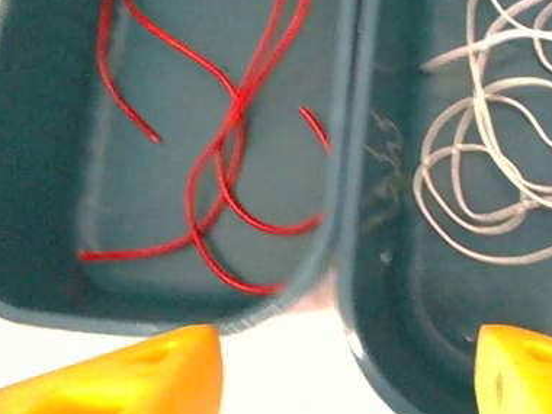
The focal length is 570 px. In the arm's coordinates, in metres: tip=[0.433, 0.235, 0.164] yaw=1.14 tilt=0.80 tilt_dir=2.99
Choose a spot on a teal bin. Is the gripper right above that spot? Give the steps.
Teal bin: pixel (63, 179)
Going straight down, the gripper lands at: (446, 335)
Gap right in the picture ≈ -0.178 m
Gap up in the picture ≈ 0.071 m
Picture right, in the arm's axes = (cos(yaw), sin(yaw)) = (cos(1.14), sin(1.14)) = (0.418, 0.909)
Picture up, in the arm's axes = (-sin(yaw), cos(yaw)) = (-0.909, 0.418)
Move = gap right × picture right + gap up × picture up = -0.178 × (0.418, 0.909) + 0.071 × (-0.909, 0.418) = (-0.139, -0.132) m
Goal = tip + move = (0.433, 0.235) + (-0.139, -0.132) = (0.294, 0.103) m
Distance to move = √((-0.139)² + (-0.132)²) = 0.192 m
Lined up (within 0.02 m)? 0.192 ≥ 0.02, so no
